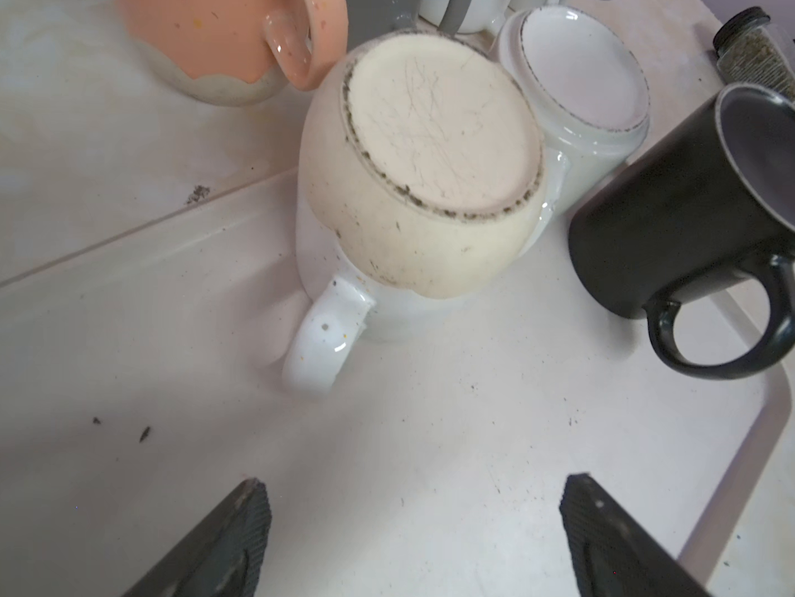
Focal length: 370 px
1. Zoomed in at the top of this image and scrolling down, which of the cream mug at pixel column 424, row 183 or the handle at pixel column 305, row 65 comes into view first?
the handle
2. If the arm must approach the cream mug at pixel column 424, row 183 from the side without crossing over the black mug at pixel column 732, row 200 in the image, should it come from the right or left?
left
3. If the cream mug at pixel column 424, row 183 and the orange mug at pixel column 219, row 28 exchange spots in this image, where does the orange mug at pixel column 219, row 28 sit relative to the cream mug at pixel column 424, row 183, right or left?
right
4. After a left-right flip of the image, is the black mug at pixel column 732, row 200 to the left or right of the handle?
left
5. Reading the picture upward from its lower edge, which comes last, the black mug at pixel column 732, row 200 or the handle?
the handle
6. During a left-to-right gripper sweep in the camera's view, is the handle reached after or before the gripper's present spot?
before
